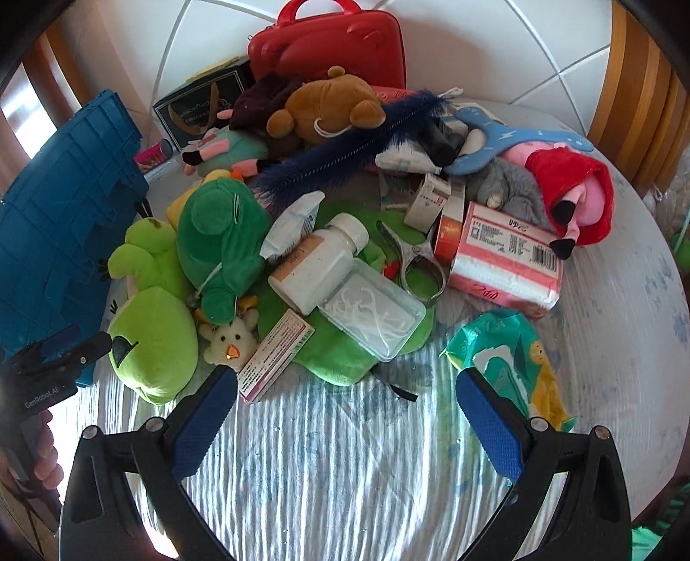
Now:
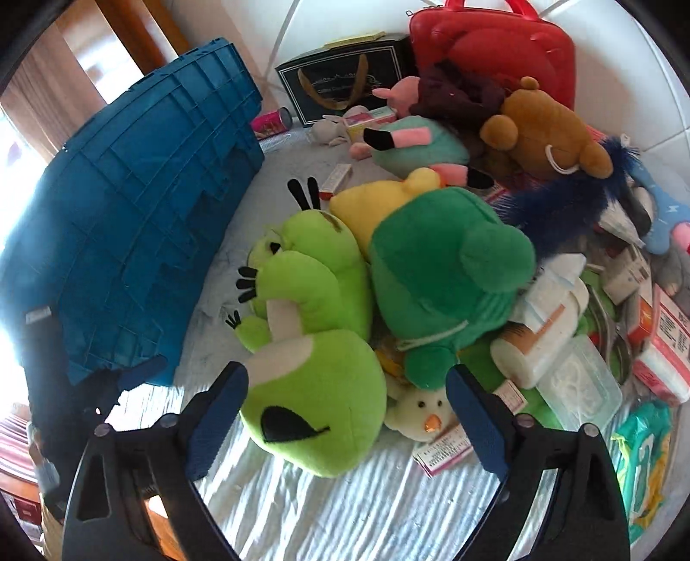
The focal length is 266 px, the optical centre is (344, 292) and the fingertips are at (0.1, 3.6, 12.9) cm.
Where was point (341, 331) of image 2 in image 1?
[152, 287]
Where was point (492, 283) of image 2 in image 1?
[205, 228]
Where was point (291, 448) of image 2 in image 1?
[123, 368]
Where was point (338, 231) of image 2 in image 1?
[157, 228]
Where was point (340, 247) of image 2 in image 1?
[158, 237]
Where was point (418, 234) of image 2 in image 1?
[185, 213]
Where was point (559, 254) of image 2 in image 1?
[300, 197]
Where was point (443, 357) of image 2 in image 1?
[222, 296]
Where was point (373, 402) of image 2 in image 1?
[167, 328]
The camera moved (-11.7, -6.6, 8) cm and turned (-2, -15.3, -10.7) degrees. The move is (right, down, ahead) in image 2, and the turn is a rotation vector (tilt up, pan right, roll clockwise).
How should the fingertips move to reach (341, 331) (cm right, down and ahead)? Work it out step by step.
In image 1: (152, 287)
Lens distortion: too large to triangulate
Estimated depth: about 16.3 cm
Right of the camera = (x - centre x) * depth / focal length = (341 - 344) * 16.3 / 266 = -0.2 cm
Down from the camera = (y - centre y) * depth / focal length = (331 - 292) * 16.3 / 266 = 2.4 cm
From the fingertips = (right, down, depth) - fingertips = (-0.2, 2.4, 16.3) - (0.1, 3.6, 12.9) = (-0.3, -1.2, 3.4) cm
If I closed now, would that point be between the fingertips? no
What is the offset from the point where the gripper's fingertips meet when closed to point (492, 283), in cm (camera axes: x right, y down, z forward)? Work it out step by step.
In image 1: (205, 228)
Lens distortion: too large to triangulate
Estimated depth: about 12.2 cm
Right of the camera: about 7.7 cm
Down from the camera: about -0.4 cm
From the fingertips = (right, down, depth) - fingertips = (7.7, -0.4, 12.2) - (0.1, 3.6, 12.9) = (7.6, -4.0, -0.7) cm
If I closed now, would that point be between the fingertips? no
